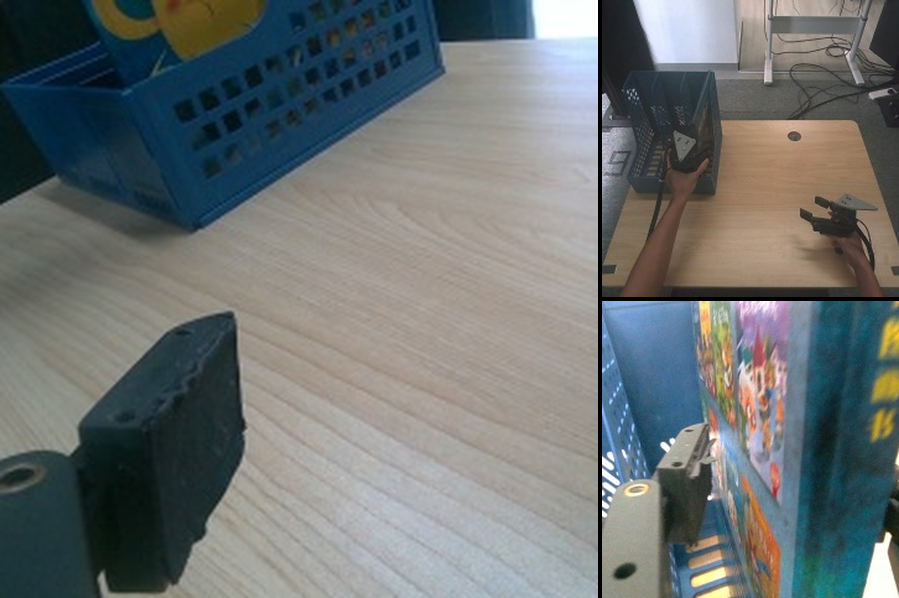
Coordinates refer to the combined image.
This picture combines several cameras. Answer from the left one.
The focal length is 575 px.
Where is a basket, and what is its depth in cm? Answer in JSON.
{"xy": [259, 120], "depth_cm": 36.9}
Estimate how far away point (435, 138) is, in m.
0.378
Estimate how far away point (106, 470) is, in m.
0.066
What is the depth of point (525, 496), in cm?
16.2
